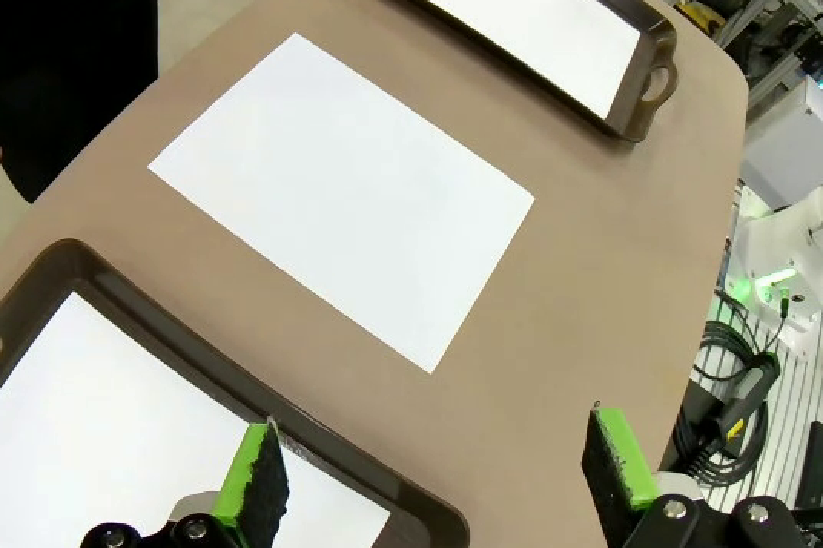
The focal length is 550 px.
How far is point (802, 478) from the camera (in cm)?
68.7
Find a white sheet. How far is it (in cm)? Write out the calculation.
Pixel: (335, 180)
Edges: (218, 100), (482, 285)
Apparent size = √((482 − 218)² + (285 − 100)²) = 322 px
Actual size ≈ 29.6 cm
Depth = focal length × actual size / apparent size = 550 × 29.6 / 322 = 50.6 cm
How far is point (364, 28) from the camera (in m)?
0.56
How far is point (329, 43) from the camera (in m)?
0.54
